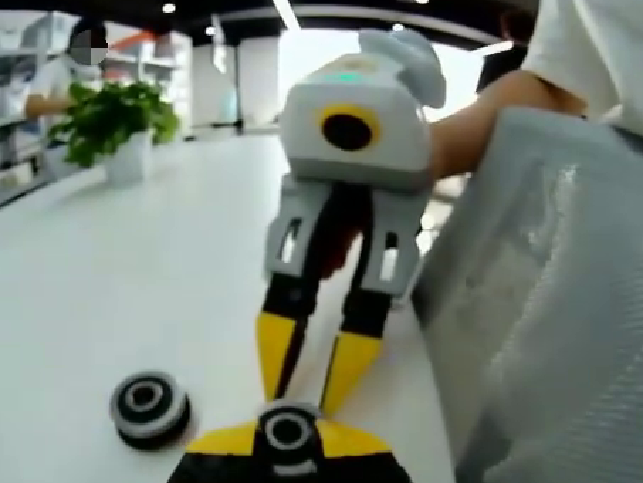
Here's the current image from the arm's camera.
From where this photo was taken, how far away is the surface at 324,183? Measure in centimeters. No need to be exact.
About 17 centimeters from the camera.
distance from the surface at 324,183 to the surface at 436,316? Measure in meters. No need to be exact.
Straight line: 0.14 meters.
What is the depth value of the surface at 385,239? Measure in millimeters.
The depth is 154 millimeters.
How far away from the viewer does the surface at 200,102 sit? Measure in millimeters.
It's about 4412 millimeters away.
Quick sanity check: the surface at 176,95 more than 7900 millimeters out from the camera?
no
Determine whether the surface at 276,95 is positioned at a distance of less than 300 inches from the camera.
yes
